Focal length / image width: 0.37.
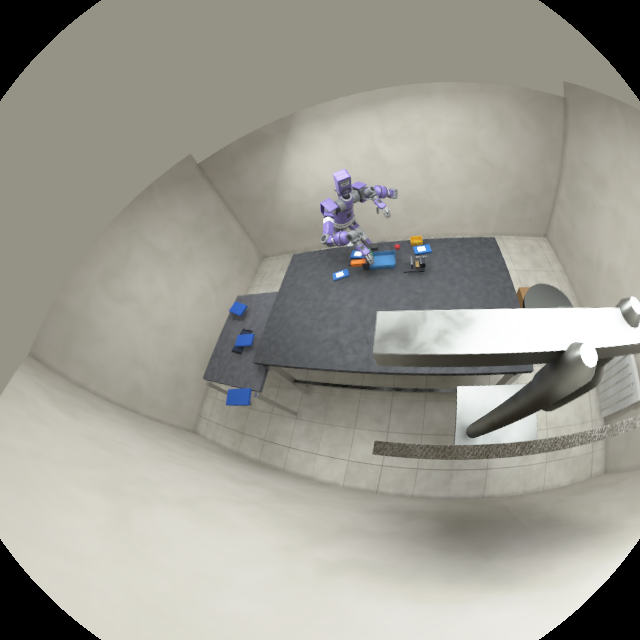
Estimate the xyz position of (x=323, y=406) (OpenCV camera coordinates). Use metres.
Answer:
(0.034, 0.829, 2.136)

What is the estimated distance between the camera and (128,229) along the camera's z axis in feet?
5.698

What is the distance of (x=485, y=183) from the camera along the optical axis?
1891 mm

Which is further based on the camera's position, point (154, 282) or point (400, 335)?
point (154, 282)

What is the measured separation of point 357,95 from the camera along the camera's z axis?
1.503m

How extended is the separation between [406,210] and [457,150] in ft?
3.390

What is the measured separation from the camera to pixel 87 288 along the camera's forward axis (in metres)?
1.383

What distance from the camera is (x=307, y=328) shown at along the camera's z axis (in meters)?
1.684

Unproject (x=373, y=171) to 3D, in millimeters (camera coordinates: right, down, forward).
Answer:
(609, -1690, 2243)

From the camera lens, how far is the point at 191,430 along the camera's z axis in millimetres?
2439

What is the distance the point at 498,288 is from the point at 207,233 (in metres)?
3.286

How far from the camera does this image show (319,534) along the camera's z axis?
0.588 metres

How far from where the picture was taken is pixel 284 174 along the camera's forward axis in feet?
8.173

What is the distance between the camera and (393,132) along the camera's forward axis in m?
1.775

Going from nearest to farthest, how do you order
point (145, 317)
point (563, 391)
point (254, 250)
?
point (563, 391)
point (145, 317)
point (254, 250)

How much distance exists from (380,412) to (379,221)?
7.630 ft

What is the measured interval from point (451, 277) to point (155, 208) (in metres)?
3.035

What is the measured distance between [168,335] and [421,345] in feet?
8.872

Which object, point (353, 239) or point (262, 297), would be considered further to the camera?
point (262, 297)

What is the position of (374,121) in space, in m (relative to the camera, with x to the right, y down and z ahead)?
(0.552, -2.009, 1.720)

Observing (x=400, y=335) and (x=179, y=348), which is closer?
(x=400, y=335)

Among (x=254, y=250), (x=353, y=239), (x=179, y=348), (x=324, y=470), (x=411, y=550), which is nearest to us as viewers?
(x=411, y=550)

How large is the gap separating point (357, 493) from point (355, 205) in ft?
10.087
